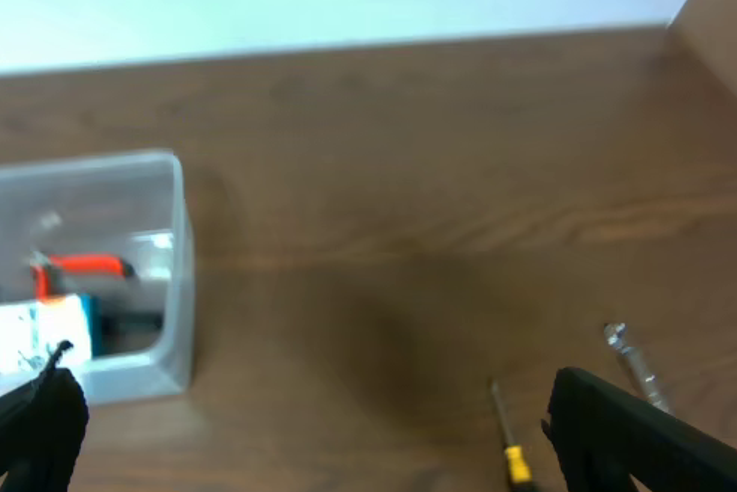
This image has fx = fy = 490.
Input: Operator question: is the screwdriver near (517, 479) on the right of the gripper?
[A] No
[B] Yes
Output: B
Input: I need to know whether the small wrench near (613, 329) is less than 83 cm from the hand's fingertips.
[A] No
[B] Yes
Output: B
Input: If the end effector travels 40 cm straight along where it's pointed, does it stop short of the screwdriver near (517, 479)?
[A] Yes
[B] No
Output: B
